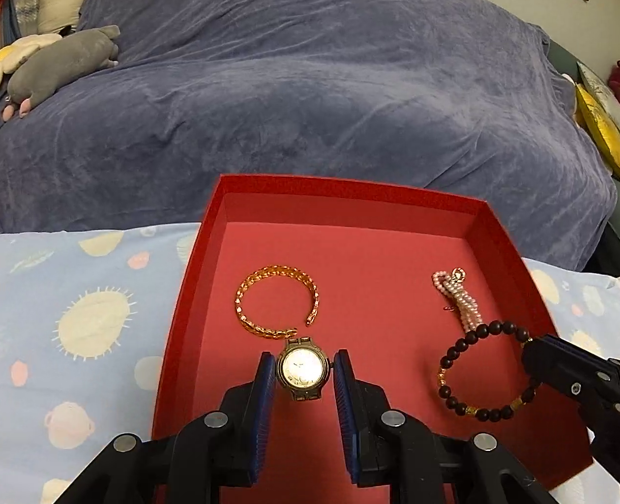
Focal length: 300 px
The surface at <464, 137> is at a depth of 61.4 cm.
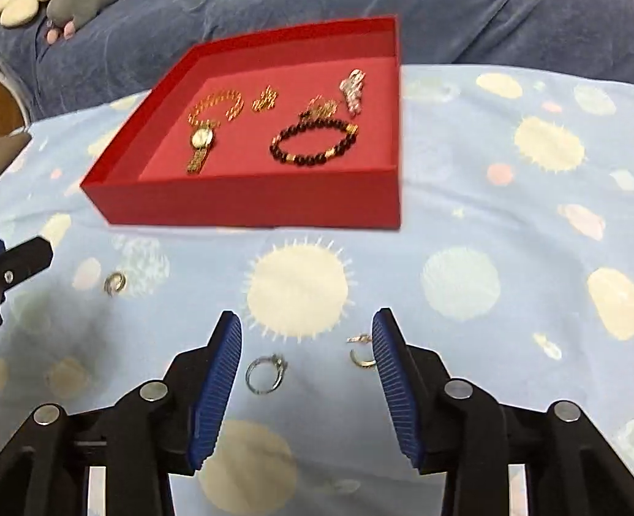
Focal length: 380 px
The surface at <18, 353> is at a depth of 22.4 cm.
